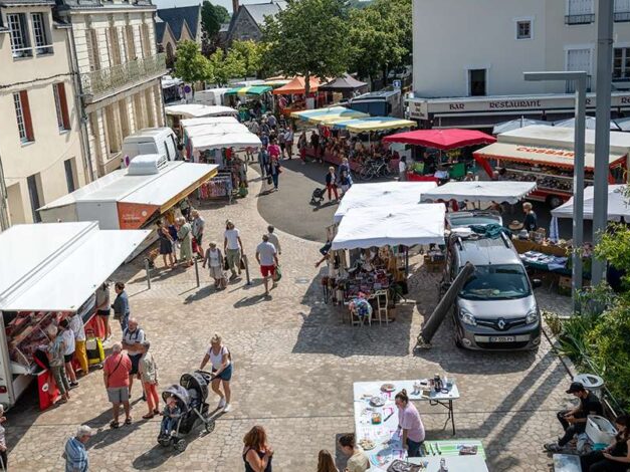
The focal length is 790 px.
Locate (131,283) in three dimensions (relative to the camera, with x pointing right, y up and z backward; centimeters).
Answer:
(-476, -123, -2039)

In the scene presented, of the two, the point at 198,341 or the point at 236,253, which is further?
the point at 236,253

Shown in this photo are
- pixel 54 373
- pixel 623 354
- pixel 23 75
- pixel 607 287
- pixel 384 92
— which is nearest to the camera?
pixel 623 354

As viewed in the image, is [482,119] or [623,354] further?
[482,119]

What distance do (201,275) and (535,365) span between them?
9578 millimetres

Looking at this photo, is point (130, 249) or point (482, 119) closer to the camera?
point (130, 249)

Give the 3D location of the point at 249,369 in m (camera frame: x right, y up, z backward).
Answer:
(-1.22, -2.48, -14.71)

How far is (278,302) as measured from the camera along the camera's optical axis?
1831cm

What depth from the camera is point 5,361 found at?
1263 centimetres

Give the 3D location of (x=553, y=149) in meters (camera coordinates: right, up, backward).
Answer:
(7.57, 2.76, -25.40)

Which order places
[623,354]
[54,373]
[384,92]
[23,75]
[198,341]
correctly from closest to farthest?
[623,354] → [54,373] → [198,341] → [23,75] → [384,92]

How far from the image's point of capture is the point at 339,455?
11.5 metres

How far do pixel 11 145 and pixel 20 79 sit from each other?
218cm

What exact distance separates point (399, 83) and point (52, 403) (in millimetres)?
47724

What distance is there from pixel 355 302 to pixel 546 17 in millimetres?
22668

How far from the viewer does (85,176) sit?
28801 millimetres

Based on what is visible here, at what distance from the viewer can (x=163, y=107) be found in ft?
139

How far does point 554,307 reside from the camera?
676 inches

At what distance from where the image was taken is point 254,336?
16.3m

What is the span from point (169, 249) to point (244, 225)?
15.1 ft

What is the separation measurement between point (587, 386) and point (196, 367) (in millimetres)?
7131

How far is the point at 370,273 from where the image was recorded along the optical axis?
1741 centimetres

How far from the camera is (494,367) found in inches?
560
